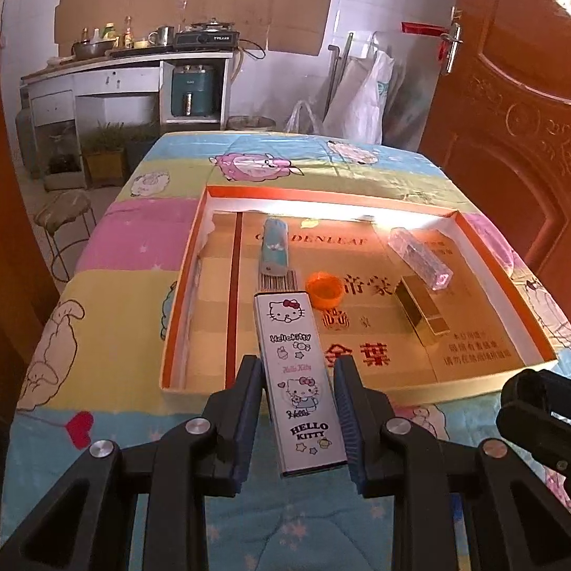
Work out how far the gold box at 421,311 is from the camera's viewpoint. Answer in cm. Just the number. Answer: 24.1
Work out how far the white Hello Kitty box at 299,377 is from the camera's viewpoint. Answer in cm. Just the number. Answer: 11.8
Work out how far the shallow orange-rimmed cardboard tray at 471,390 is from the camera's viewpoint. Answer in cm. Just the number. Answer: 19.6
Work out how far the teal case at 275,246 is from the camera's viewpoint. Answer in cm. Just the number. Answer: 27.5
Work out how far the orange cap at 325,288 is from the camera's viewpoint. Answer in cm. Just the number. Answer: 25.0
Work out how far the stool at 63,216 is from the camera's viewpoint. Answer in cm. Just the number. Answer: 90.8
